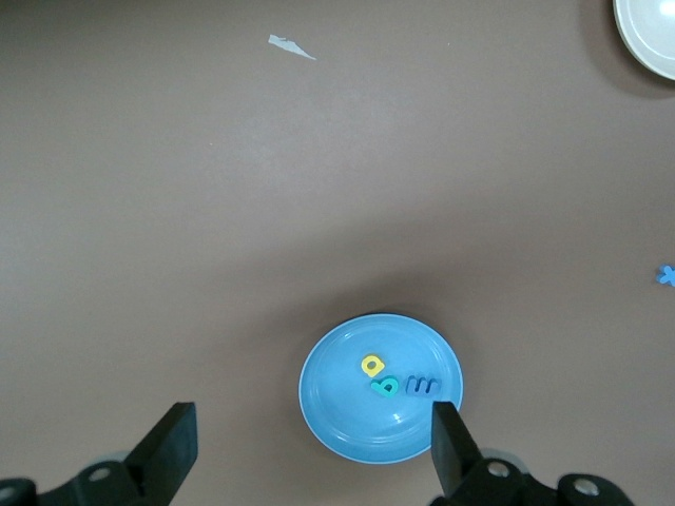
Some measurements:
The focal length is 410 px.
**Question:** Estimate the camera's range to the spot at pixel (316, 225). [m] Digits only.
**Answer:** 0.475

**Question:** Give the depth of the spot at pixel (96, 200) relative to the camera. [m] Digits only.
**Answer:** 0.466

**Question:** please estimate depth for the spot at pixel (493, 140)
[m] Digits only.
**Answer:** 0.460

